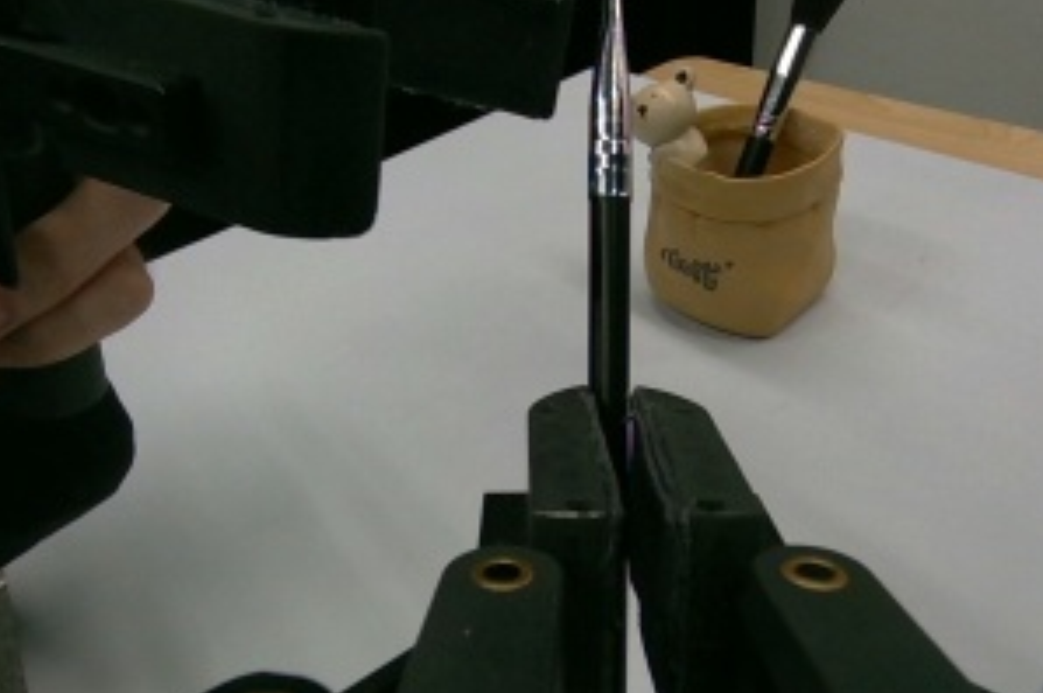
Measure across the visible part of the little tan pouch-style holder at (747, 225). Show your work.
Real size ≈ 7.7 cm
Edges: (650, 212), (835, 227)
Size in pixels = √((835 - 650)² + (227 - 212)²) = 186 px
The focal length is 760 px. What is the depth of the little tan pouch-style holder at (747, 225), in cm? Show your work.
Distance from the camera = focal length × real size / size in pixels = 760 × 7.7 / 186 = 31.5 cm
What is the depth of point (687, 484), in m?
0.08
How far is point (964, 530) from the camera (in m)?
0.25
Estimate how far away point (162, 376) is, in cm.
39.2
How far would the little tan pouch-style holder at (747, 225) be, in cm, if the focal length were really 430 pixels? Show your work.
Distance from the camera = focal length × real size / size in pixels = 430 × 7.7 / 186 = 17.8 cm
